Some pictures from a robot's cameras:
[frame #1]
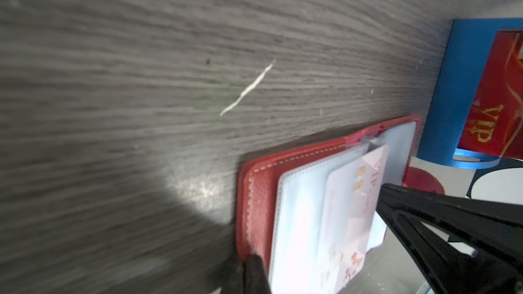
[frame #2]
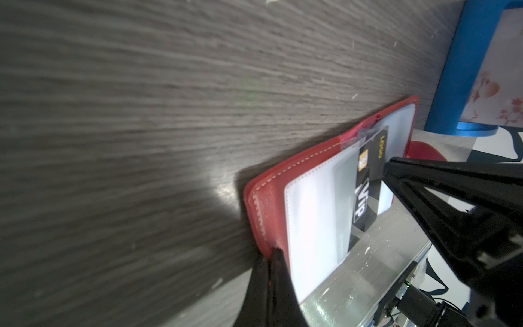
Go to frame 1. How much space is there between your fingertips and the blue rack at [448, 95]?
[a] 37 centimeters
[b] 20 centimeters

[b]

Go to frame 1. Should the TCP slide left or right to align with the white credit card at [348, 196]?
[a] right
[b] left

[a]

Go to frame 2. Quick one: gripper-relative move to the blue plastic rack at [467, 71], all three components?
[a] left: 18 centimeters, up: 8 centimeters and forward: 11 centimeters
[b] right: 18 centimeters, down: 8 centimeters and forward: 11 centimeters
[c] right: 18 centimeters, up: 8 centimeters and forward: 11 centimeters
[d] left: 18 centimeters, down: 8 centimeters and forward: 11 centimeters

[c]

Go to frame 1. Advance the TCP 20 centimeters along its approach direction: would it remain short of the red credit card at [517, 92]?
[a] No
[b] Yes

[a]

